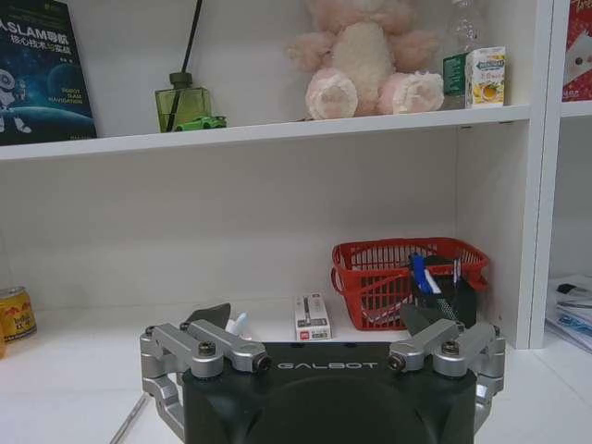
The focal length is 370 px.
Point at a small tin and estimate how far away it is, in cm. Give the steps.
Position in the image: (15, 313)
Edges: (10, 288), (21, 338)
Size in the image = √((21 − 10)² + (338 − 288)²) = 51 px
True size ≈ 9.5 cm
Depth = focal length × true size ÷ size in the image = 370 × 9.5 ÷ 51 = 68.9 cm
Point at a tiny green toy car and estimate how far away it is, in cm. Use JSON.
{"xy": [198, 122], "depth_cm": 53.3}
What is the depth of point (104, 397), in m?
0.48
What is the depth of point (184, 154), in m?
0.72
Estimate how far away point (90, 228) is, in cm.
76.6
